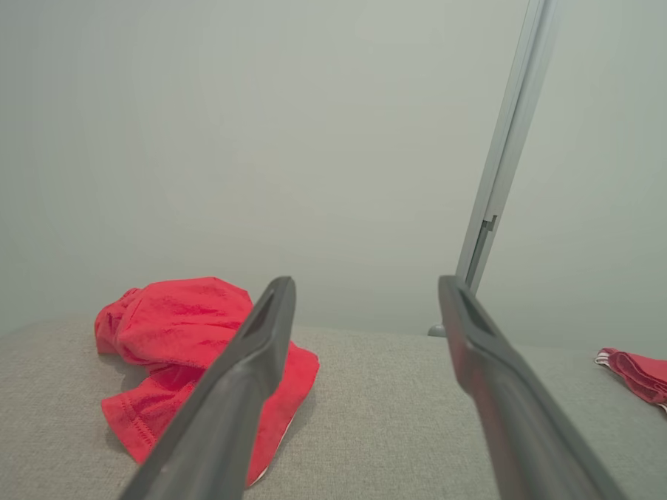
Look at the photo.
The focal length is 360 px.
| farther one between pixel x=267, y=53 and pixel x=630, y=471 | pixel x=267, y=53 |
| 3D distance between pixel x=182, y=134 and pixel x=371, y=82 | 13.4 inches |
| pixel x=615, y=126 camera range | 26.2 inches |
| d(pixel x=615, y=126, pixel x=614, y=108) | 1.4 inches |
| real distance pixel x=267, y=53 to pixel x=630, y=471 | 28.5 inches |
